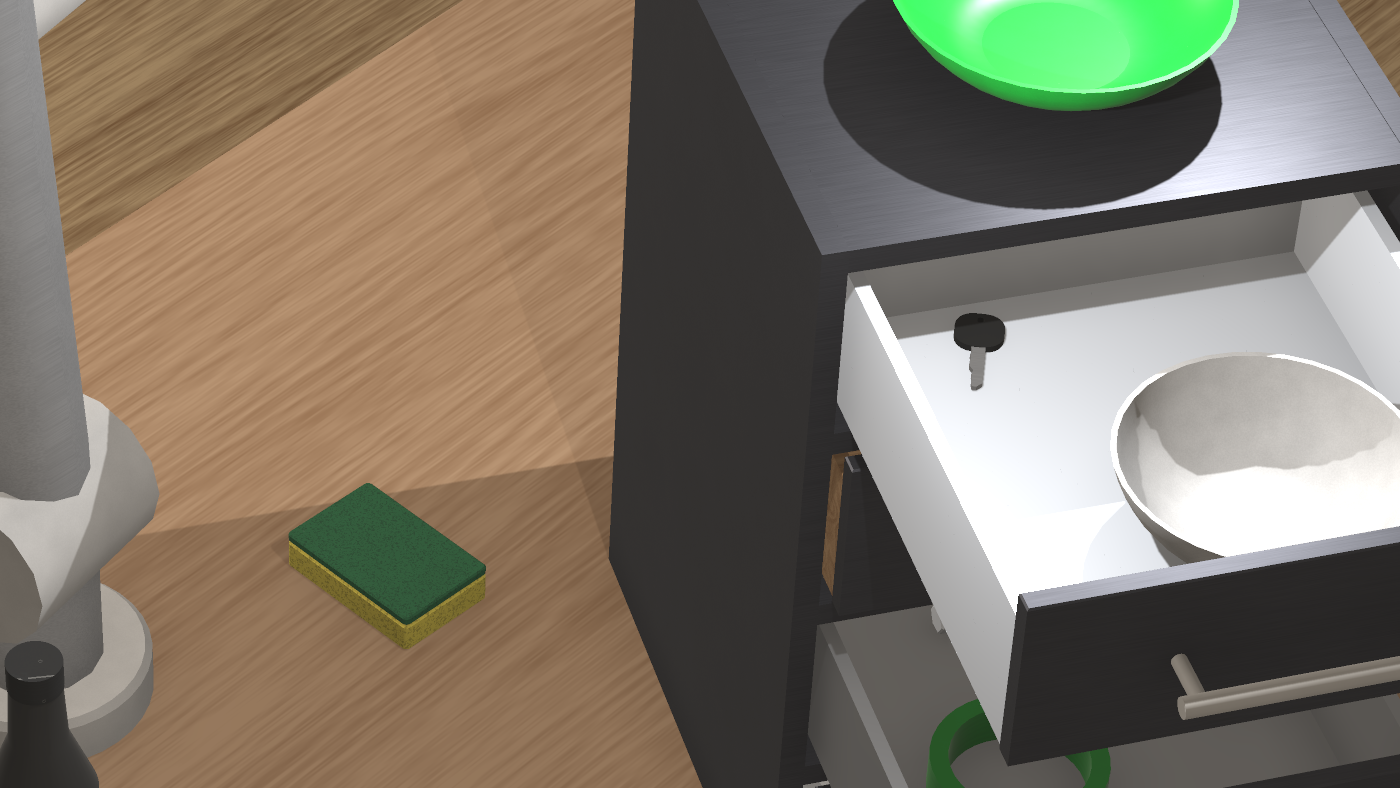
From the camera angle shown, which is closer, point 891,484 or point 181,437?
point 891,484

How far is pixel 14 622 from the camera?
2.69 metres

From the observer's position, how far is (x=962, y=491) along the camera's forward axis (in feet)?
7.55

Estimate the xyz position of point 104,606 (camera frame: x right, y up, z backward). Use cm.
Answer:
(-34.4, -12.3, -282.2)

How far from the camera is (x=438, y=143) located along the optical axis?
10.534 ft

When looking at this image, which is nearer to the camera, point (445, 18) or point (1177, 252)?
point (1177, 252)

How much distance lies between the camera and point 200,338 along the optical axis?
3.05 metres

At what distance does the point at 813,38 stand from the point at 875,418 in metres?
0.22

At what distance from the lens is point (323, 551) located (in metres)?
2.88

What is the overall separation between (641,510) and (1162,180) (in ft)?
1.65

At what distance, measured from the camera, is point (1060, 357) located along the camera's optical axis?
2502 mm

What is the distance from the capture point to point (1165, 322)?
8.291 feet

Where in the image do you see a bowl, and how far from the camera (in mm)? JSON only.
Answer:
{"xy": [1256, 455], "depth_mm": 2441}

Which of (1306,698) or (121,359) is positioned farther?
(121,359)

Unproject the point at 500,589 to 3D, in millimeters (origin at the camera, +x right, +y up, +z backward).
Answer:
(-118, -116, -2898)

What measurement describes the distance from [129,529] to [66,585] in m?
0.06

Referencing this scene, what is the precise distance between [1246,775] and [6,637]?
2.251 feet

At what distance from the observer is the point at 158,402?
3008mm
